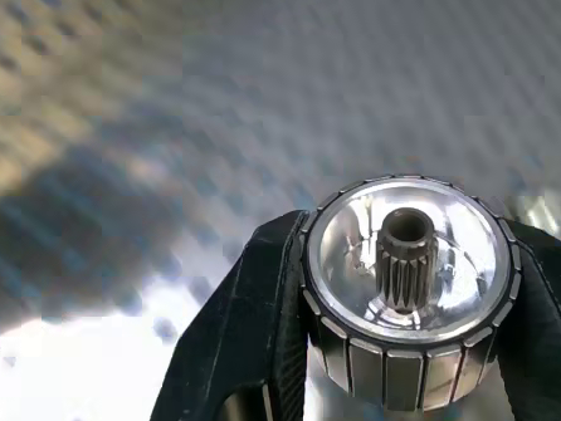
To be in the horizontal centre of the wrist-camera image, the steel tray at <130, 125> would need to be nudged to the right.
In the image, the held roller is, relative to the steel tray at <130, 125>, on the right.
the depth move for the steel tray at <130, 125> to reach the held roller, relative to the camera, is closer
